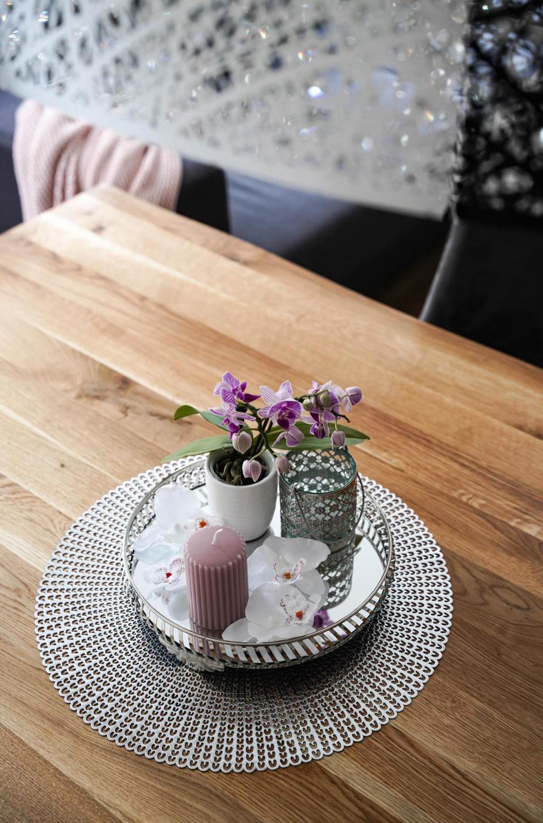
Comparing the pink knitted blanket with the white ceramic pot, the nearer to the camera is the white ceramic pot.
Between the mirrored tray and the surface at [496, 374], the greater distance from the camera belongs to the surface at [496, 374].
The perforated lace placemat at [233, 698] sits 41.8 in from the camera.
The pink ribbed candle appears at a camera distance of 41.0 in.
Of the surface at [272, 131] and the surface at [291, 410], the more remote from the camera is the surface at [272, 131].
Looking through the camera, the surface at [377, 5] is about 72.6 in away.
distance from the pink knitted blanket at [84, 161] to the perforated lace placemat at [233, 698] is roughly 62.8 in
